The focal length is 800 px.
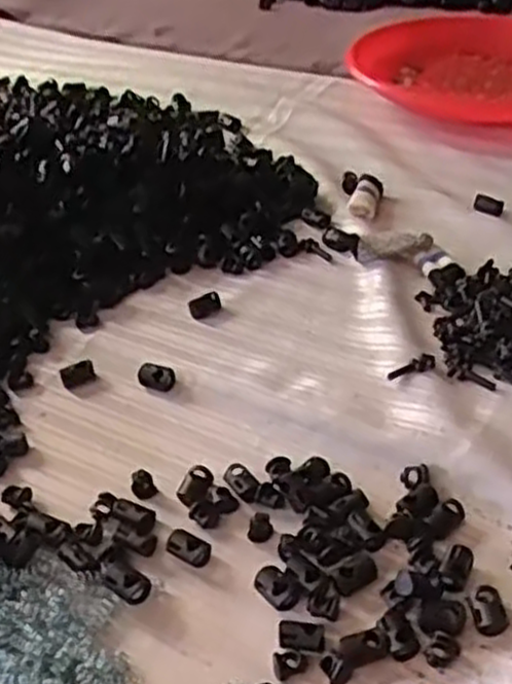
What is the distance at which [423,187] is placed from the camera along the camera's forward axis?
587 millimetres

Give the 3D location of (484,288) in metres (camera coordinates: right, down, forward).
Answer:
(0.137, -0.031, 0.479)

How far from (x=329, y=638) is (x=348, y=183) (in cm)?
35.5

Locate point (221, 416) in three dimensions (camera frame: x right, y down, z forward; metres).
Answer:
(-0.019, 0.041, 0.441)

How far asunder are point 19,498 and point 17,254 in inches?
7.22

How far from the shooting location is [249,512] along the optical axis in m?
0.385

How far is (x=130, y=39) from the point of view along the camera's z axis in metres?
0.903

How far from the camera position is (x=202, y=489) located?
39.4cm

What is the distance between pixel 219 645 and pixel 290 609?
0.113 feet

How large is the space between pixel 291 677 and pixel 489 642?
0.084 m

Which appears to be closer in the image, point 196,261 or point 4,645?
point 4,645

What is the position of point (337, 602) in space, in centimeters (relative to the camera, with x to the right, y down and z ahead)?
(3.6, 11.3, 33.7)

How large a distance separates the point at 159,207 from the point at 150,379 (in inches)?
5.82

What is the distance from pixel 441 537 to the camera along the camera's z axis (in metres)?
0.359

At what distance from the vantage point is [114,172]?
1.870 ft

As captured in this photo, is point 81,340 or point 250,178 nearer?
point 81,340

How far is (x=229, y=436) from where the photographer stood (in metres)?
0.429

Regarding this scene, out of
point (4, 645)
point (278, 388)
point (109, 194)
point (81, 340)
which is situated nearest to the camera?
point (4, 645)

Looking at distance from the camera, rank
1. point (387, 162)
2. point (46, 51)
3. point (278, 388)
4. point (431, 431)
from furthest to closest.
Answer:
point (46, 51) → point (387, 162) → point (278, 388) → point (431, 431)

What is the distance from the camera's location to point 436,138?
2.074 ft

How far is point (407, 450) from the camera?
1.303ft

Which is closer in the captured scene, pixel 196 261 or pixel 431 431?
pixel 431 431

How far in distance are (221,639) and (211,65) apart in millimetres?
604
